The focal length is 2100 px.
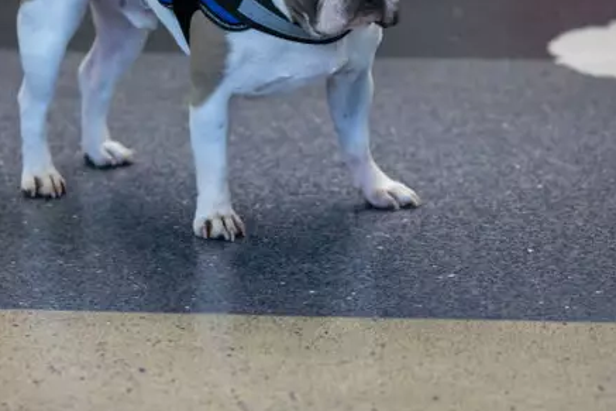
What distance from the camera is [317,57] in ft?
12.5

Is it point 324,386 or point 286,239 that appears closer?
point 324,386

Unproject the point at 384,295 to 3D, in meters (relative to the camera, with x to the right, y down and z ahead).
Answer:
(0.13, 0.16, 3.70)

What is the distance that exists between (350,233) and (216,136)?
12.8 inches

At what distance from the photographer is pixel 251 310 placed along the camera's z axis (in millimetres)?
3643

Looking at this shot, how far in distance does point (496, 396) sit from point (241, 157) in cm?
135

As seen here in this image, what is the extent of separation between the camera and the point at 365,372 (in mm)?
3365

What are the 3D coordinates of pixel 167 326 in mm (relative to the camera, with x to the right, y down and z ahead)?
(-239, 206, 3569)

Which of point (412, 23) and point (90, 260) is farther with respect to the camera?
point (412, 23)

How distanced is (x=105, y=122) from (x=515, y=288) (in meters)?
1.11

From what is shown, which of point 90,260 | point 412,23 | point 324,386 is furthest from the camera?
point 412,23

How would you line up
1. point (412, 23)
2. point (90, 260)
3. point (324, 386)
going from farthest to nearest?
1. point (412, 23)
2. point (90, 260)
3. point (324, 386)

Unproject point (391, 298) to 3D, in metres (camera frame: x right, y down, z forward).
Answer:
(0.15, 0.16, 3.69)

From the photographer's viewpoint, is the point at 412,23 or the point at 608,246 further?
the point at 412,23

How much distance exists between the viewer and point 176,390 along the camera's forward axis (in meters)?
3.31

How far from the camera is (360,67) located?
3.92 metres

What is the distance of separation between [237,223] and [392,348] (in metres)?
0.62

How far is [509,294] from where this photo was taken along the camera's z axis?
145 inches

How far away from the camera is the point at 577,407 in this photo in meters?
3.22

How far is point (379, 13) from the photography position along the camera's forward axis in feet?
11.8

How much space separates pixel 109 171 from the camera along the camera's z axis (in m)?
4.43

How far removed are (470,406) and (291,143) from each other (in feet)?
4.72

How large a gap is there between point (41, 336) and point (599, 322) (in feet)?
3.09
